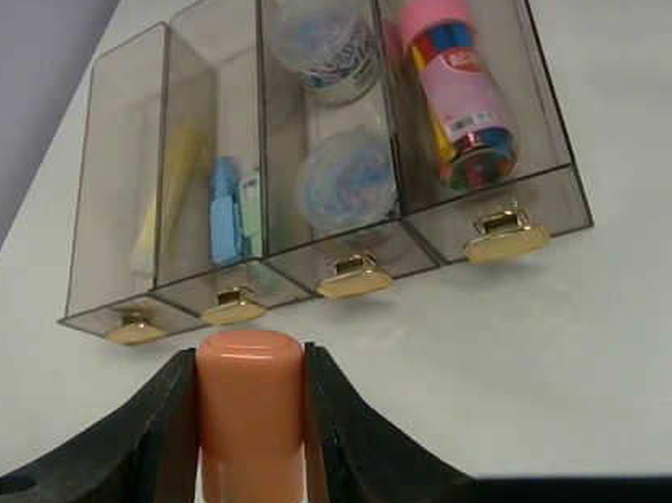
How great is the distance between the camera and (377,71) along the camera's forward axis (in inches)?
17.01

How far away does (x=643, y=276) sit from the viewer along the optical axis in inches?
12.24

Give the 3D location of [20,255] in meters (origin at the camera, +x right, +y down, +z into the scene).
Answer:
(-0.289, 0.003, 0.559)

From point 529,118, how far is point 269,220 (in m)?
0.154

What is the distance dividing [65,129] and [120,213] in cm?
18.4

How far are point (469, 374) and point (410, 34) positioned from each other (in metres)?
0.199

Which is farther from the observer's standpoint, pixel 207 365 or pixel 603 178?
pixel 603 178

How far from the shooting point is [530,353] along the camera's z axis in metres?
0.321

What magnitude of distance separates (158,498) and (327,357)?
0.195ft

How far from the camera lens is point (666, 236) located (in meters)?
0.314

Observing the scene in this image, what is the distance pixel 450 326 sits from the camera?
34.5cm

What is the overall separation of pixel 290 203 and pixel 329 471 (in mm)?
299

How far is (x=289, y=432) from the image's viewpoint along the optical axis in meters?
0.135

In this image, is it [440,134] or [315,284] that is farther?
[315,284]

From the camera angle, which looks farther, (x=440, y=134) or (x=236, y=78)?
(x=236, y=78)

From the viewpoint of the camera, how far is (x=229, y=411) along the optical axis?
132 millimetres

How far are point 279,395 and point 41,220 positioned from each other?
20.00 inches

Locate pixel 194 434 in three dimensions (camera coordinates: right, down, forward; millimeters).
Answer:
(-28, 36, 120)

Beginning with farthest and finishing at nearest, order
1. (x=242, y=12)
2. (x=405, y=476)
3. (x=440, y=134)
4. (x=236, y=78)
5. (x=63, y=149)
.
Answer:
1. (x=63, y=149)
2. (x=236, y=78)
3. (x=242, y=12)
4. (x=440, y=134)
5. (x=405, y=476)

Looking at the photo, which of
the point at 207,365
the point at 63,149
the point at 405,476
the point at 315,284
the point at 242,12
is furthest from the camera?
the point at 63,149

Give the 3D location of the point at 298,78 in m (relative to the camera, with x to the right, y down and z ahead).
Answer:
(-0.026, -0.116, 0.433)

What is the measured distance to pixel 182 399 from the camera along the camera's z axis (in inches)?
4.32

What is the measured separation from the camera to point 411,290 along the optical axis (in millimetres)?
364
